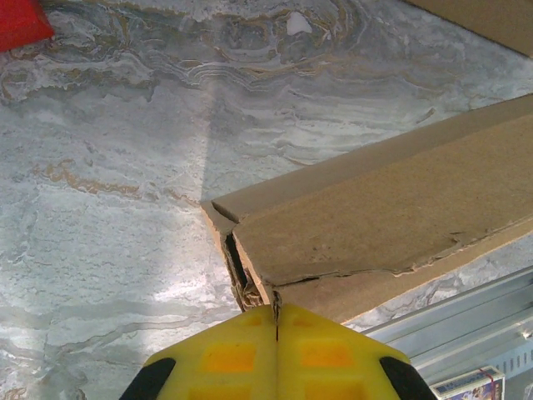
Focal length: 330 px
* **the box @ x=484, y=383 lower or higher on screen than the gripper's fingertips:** Lower.
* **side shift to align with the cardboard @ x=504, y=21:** 22.5 cm right.
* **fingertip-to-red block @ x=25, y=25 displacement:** 15.2 cm left, 8.3 cm up, 15.2 cm forward.
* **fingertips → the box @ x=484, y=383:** 39.5 cm.
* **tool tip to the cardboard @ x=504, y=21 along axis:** 29.6 cm.
